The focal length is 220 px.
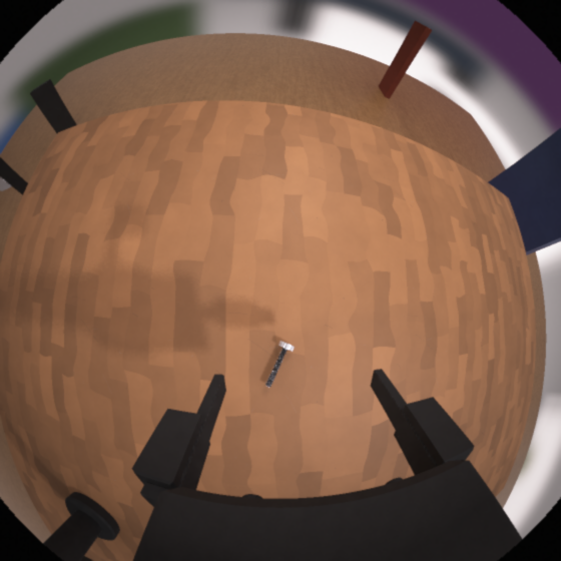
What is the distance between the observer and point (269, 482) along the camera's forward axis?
0.535ft

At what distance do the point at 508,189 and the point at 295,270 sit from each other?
4.264 ft

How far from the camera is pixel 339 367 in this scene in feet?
0.66

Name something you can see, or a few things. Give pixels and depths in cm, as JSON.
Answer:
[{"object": "bolt", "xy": [277, 362], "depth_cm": 18.7}]

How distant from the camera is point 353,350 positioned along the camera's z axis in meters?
0.21

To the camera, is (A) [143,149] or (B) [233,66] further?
(B) [233,66]

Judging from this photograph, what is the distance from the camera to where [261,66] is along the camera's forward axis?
162.2 centimetres

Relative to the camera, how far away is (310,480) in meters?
0.17

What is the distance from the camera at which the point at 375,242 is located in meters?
0.24

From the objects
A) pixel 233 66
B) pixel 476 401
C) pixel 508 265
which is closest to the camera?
pixel 476 401

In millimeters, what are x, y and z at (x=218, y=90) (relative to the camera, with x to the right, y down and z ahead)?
(-558, -1719, 1420)

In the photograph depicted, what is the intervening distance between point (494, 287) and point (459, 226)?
137mm

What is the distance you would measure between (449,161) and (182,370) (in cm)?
58.1

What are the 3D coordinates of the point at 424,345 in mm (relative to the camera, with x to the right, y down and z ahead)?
(175, 79, 221)

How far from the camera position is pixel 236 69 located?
155.5 cm

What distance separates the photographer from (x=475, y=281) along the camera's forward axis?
260mm

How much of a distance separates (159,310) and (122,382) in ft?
0.29
